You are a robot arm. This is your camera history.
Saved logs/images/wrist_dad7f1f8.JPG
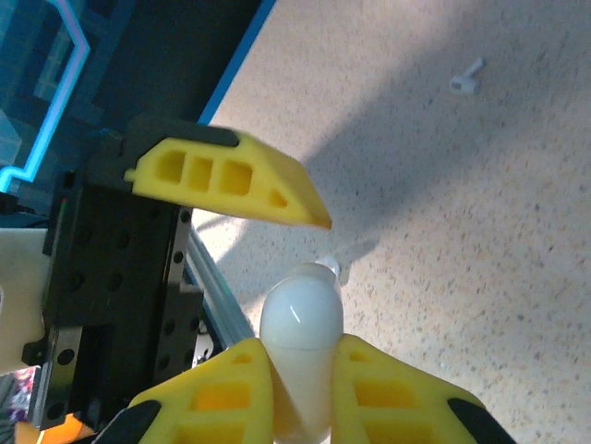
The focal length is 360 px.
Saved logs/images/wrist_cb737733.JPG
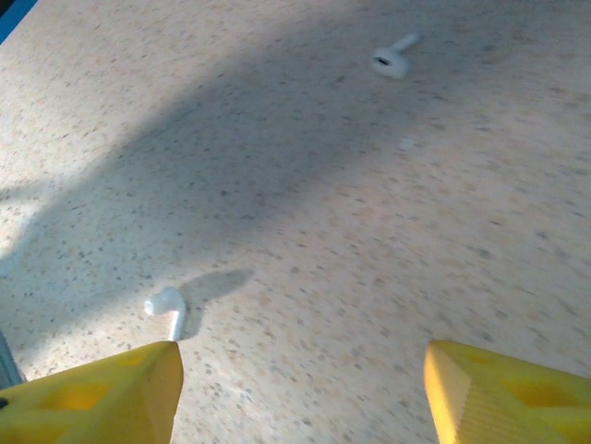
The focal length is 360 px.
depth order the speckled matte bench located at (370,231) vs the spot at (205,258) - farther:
The spot at (205,258)
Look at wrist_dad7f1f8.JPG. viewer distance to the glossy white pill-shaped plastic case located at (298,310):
85 mm
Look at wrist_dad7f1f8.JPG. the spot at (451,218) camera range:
283 mm
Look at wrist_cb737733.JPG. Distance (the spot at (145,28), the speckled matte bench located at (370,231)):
280 mm
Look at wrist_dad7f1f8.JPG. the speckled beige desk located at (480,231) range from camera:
265 mm
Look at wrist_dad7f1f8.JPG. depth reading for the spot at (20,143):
578 mm
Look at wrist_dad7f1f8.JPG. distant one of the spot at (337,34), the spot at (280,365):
The spot at (337,34)
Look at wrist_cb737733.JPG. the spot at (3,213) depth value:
316 mm
